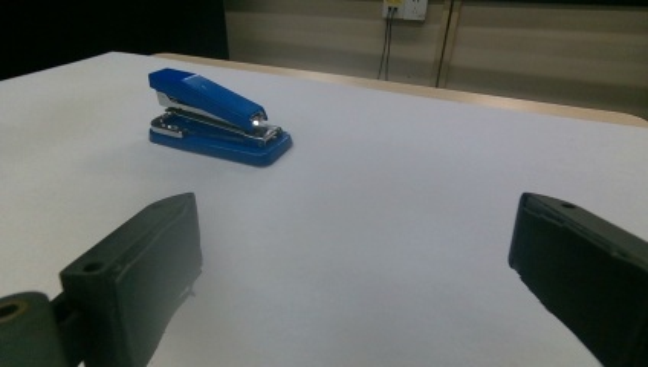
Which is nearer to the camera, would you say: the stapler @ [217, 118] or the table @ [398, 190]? The table.
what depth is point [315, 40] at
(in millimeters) 1480 millimeters.
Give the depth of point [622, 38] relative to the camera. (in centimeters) 111.7 centimeters.
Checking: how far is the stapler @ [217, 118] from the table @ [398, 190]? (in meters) 0.163 meters.
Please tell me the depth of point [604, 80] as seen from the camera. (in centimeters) 118.3 centimeters.
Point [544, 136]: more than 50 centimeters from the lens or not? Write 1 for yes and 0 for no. 0
